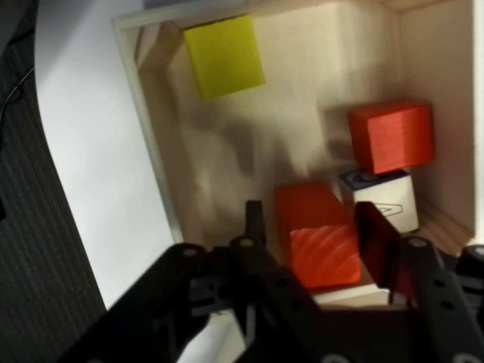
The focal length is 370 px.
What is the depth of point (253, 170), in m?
0.210
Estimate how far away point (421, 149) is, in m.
0.177
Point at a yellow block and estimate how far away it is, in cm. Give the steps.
Position in the image: (225, 58)
Endpoints: (190, 65), (257, 47)
Span in the image = √((257 - 190)² + (65 - 47)²) = 69 px
Real span ≈ 3.0 cm
Distance = focal length · real span / span in the image = 370 · 3.0 / 69 = 16.1 cm
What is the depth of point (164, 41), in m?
0.147
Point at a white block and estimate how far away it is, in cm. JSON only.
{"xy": [387, 201], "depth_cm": 18.5}
